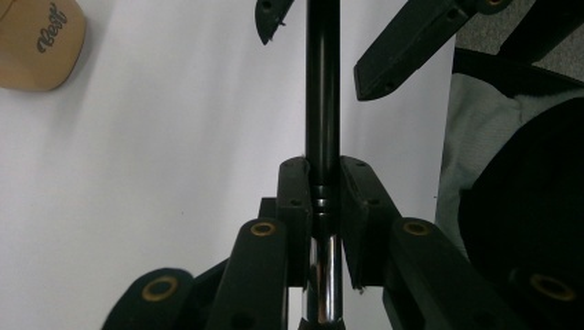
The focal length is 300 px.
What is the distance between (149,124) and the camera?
0.223 m

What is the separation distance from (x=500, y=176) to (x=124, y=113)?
1.151 ft

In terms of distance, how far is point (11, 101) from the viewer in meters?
0.227

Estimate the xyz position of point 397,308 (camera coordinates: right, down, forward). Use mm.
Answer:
(23, 32, 66)

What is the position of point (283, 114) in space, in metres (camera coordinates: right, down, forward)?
(-0.007, -0.037, 0.224)

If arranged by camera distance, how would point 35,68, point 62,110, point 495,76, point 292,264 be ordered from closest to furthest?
point 292,264, point 35,68, point 62,110, point 495,76

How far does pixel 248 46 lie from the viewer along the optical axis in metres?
0.234

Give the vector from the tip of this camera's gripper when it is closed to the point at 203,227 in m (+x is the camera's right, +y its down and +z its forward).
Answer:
(-0.072, 0.037, 0.096)

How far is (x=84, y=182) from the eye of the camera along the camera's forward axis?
0.216 metres

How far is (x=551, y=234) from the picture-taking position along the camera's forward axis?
0.234 m

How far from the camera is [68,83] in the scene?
0.752 feet

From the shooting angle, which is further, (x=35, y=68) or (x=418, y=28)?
(x=35, y=68)

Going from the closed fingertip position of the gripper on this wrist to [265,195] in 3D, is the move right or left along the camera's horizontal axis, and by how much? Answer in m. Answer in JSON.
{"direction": "left", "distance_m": 0.029}

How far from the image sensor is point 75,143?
0.221m

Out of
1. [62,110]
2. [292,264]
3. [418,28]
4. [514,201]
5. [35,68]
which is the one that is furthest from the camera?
[514,201]

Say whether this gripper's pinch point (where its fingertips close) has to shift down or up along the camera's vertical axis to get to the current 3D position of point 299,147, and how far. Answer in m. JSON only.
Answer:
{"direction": "up", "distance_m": 0.020}

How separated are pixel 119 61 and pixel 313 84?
8.28 inches

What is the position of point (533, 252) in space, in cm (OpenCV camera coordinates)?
(19.8, 7.2, 24.3)

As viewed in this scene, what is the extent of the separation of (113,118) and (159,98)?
3.7 cm

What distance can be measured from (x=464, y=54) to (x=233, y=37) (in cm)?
38.4

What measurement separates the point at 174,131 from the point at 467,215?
0.299 m

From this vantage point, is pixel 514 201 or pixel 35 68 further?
pixel 514 201

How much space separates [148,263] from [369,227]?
18.8 centimetres

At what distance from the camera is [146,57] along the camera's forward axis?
23.3cm

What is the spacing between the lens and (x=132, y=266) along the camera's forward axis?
0.675 ft

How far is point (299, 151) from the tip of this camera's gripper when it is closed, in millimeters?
107
